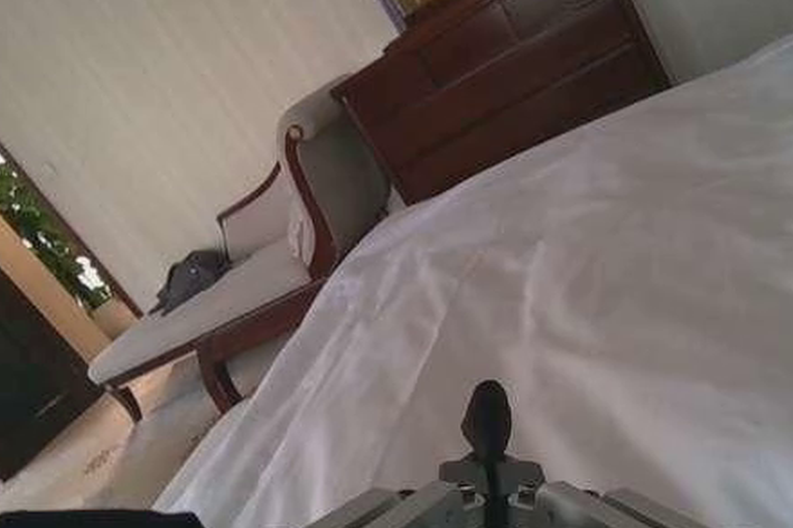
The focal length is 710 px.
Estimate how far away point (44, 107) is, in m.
3.70
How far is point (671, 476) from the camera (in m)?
0.43
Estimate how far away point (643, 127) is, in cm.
103.4
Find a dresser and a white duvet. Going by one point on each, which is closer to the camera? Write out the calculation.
Dresser: pixel (535, 47), depth: about 256.2 cm
White duvet: pixel (746, 297), depth: about 52.6 cm
Comparison: 52.6 < 256.2
Answer: white duvet
